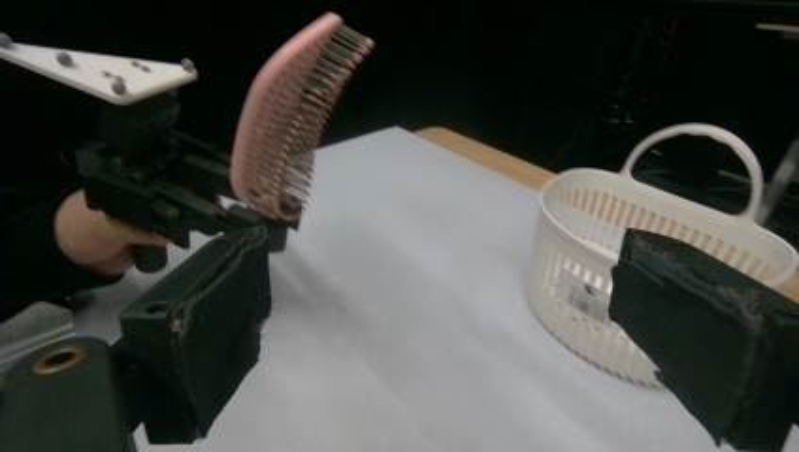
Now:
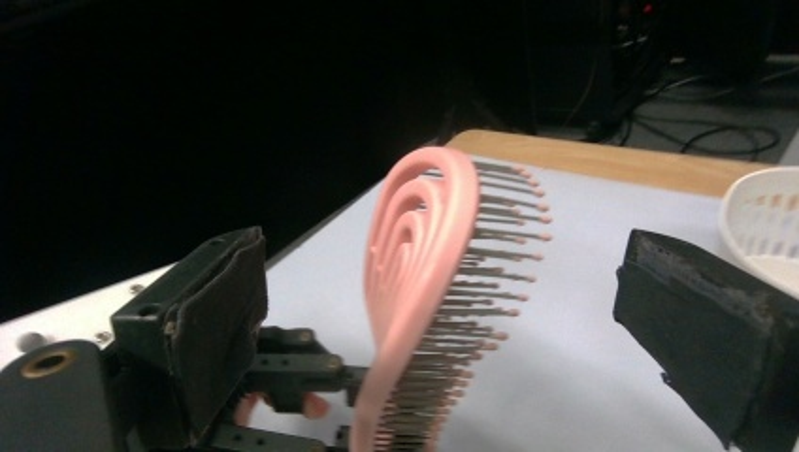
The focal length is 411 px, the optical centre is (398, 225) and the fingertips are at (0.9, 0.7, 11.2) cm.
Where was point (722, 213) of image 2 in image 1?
[542, 196]
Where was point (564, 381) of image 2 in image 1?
[417, 287]
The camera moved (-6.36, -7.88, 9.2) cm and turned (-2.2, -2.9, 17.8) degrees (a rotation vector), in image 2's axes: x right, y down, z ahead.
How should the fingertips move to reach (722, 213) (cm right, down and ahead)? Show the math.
Same point in image 1: (542, 196)
Lens distortion: small
Corrected for the turn = (542, 196) rotated by (2.2, 2.9, -17.8) degrees = (548, 133)
Shift in x = 548 - 722 = -174 px
Pixels from centre = 548 - 398 = 150 px
Depth = (focal length * move right - pixels from centre * move ahead) / shift = (411 * (-6.36) - 150 * 9.2) / (-174) = (-2613.96 - 1380) / (-174) = -3993.96 / (-174) = 23.0 cm
Right of the camera ~ 18.3 cm
Down from the camera ~ -0.7 cm
Offset = (right, down, depth) - fingertips = (18.3, -0.7, 23.0) - (0.9, 0.7, 11.2) = (17.4, -1.4, 11.8) cm
Would the fingertips close on that exact spot? no
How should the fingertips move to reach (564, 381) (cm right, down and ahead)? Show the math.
Same point in image 1: (417, 287)
Lens distortion: small
Corrected for the turn = (417, 287) rotated by (2.2, 2.9, -17.8) degrees = (453, 259)
Shift in y = 259 - 381 = -122 px
Pixels from centre = 259 - 225 = 34 px
Depth = (focal length * move down - pixels from centre * move ahead) / shift = (411 * (-7.88) - 34 * 9.2) / (-122) = (-3238.68 - 312.8) / (-122) = -3551.48 / (-122) = 29.1 cm
Right of the camera = (x - centre x) * depth / focal length = (564 - 398) * 29.1 / 411 = 11.8 cm
Down from the camera = (y - centre y) * depth / focal length = (381 - 225) * 29.1 / 411 = 11.0 cm
Offset = (right, down, depth) - fingertips = (11.8, 11.0, 29.1) - (0.9, 0.7, 11.2) = (10.9, 10.3, 17.9) cm
Would the fingertips close on that exact spot? no
